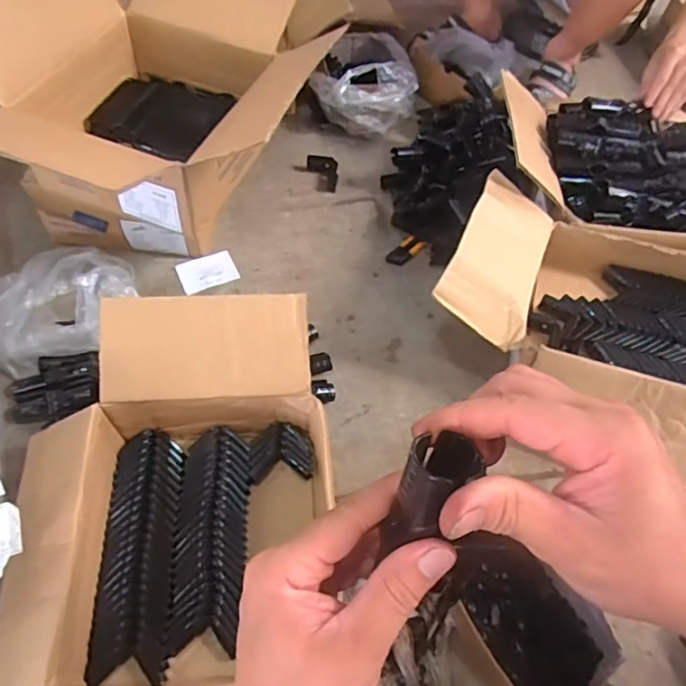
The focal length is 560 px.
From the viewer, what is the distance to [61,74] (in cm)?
90.0

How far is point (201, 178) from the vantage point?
2.669 feet

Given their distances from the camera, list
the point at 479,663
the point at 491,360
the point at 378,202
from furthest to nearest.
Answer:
the point at 378,202 → the point at 491,360 → the point at 479,663

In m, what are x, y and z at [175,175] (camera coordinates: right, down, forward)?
(-0.227, -0.227, 0.763)

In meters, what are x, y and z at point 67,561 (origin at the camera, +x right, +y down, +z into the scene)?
(-0.297, 0.236, 0.607)

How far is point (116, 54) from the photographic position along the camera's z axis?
1.00m

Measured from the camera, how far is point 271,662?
252 millimetres

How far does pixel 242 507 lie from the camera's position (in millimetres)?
753

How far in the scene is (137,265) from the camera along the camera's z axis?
0.99 metres

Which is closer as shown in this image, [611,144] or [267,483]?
[267,483]

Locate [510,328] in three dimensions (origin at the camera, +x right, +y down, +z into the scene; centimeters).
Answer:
(23.8, -2.1, 80.2)

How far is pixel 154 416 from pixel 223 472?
0.12 m

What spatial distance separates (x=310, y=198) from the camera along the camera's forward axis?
1113mm

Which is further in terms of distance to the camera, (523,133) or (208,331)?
(523,133)

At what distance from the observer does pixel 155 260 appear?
1009mm

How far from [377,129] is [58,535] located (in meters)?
0.97

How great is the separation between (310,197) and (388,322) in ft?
1.08

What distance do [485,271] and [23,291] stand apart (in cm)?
71.6

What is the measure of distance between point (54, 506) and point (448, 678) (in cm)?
50.9

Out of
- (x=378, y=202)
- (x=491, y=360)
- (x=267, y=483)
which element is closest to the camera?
(x=267, y=483)

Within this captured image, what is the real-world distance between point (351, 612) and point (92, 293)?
0.67m

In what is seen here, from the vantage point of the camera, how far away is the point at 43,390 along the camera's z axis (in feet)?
2.69

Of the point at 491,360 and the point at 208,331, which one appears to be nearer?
the point at 208,331
